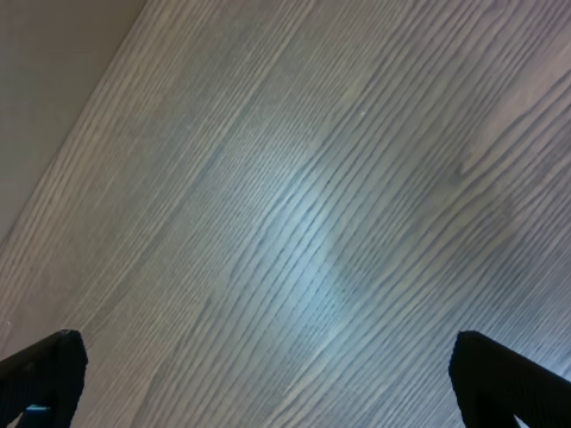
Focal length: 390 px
In terms of distance from the camera, does the point at (420, 244) exceed the point at (31, 211)? Return a boolean.
Answer: False
How far back is the point at (180, 377) relative to the point at (570, 169), as seen by the camera? A rough figure will do.
Answer: From the viewpoint, the point at (180, 377) is farther than the point at (570, 169) by approximately 3in.
Given 7in, is the point at (221, 115) nearer the camera than that? Return a boolean.
Answer: False
Tell me the distance from the viewpoint to the point at (129, 309). A rough figure will do.
Answer: The distance from the camera to the point at (129, 309) is 17in.
In this photo, does the point at (481, 172) lie less than 8in from the point the shot was taken from? Return a boolean.
Answer: False
